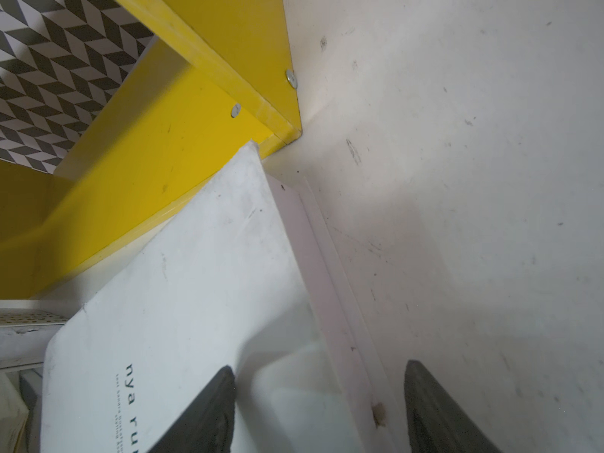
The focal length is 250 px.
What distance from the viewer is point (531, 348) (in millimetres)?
85

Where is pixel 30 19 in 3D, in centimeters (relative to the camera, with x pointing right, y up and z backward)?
(-29.7, 21.0, -27.1)

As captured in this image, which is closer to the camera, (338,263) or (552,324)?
(552,324)

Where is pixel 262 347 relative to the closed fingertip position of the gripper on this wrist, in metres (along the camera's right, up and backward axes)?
(-0.012, 0.010, 0.000)

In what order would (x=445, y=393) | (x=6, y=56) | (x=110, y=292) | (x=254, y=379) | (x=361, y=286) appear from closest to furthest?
(x=445, y=393) < (x=254, y=379) < (x=361, y=286) < (x=110, y=292) < (x=6, y=56)

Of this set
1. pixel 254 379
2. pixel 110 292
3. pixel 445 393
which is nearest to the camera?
pixel 445 393

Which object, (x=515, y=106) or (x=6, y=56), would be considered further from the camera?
(x=6, y=56)

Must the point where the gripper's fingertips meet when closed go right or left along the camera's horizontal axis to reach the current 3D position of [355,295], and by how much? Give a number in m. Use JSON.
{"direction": "right", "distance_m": 0.028}

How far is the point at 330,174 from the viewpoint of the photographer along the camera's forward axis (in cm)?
13.9

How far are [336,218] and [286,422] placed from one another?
3.30 inches

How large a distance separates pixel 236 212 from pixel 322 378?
0.232ft

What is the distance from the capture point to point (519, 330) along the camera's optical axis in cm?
8.8

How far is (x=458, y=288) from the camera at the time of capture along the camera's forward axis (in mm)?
99

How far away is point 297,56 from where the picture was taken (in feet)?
0.56

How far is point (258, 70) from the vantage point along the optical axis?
0.415 ft

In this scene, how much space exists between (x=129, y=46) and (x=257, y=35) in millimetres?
276

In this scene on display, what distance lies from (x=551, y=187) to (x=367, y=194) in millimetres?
64

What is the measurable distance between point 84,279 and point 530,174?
1.296ft

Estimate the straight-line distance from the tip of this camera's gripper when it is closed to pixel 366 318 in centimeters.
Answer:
3.9

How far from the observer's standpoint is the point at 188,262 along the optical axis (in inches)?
4.96

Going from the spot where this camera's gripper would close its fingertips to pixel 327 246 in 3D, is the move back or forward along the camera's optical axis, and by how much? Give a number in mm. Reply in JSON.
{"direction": "forward", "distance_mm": 36}

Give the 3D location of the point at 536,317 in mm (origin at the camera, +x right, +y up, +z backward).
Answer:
(78, -28, -86)

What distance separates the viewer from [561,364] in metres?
0.08

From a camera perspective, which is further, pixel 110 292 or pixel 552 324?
pixel 110 292

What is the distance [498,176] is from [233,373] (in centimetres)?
12.2

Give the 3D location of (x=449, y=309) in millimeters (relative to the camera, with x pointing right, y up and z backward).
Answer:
(56, -30, -99)

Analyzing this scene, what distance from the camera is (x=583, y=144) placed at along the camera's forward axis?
9.0 centimetres
